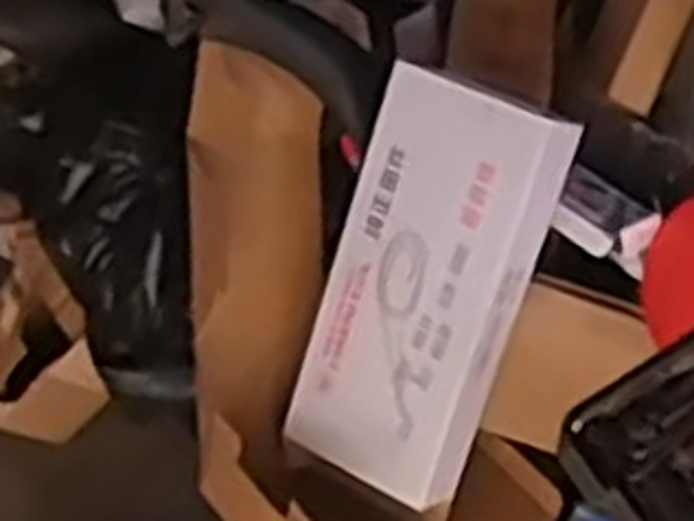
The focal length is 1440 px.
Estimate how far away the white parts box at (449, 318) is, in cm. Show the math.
Edges: (496, 94), (361, 489)
Real size ~ 31.9 cm
Size in pixels = sqrt((496 - 361)**2 + (489 - 94)**2) = 417 px
Distance from the camera = focal length * real size / size in pixels = 1440 * 31.9 / 417 = 110.2 cm
